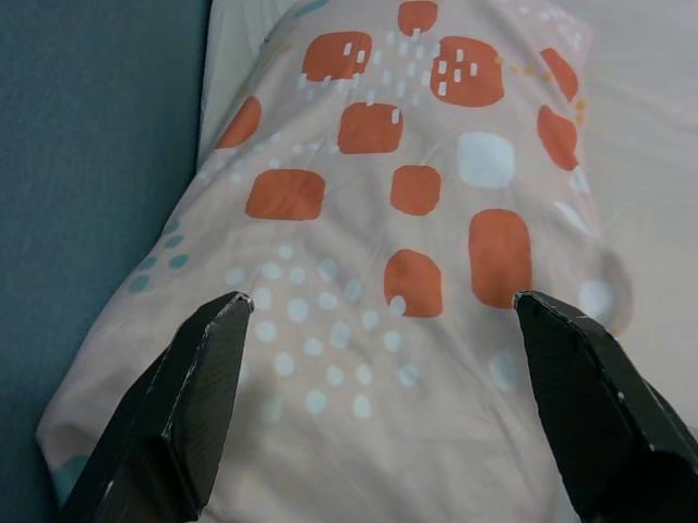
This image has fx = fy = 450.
**Find the distance between the point at (442, 301) and the camera. In centimetres, please. Roughly is fine. Just the number.**
29

**Tell me the distance from the viewpoint to the point at (603, 373). In centimetres, please. Roughly is fine. Just the number.**
7

**Report the depth value at the point at (659, 446). In centimetres, please. Roughly is fine. Just the number.**
6

**Is the camera more than 5cm away from the point at (611, 402)?**
yep

**does the point at (408, 80) sit closer to the lens than the point at (610, 277) does**
nope

